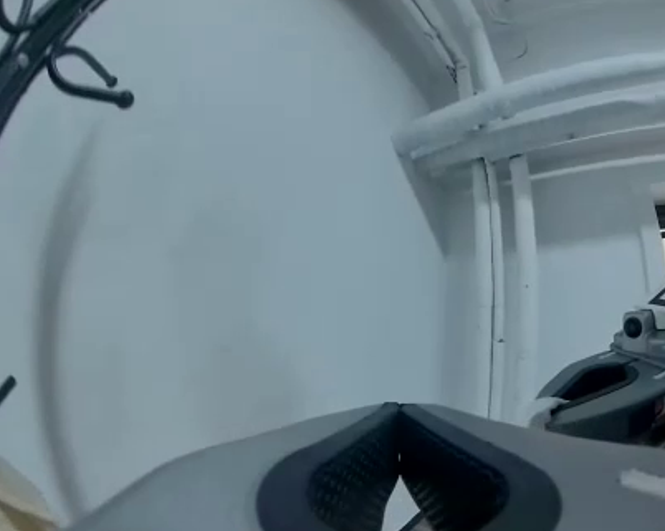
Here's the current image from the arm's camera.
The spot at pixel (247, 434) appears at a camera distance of 592 millimeters.
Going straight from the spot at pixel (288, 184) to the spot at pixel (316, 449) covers 779 millimeters.
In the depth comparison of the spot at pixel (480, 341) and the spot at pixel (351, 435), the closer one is the spot at pixel (351, 435).
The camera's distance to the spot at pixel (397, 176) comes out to 1148 millimeters.
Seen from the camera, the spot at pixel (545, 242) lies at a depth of 952 millimeters.
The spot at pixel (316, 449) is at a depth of 67 millimeters.
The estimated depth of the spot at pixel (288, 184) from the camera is 773 millimeters.
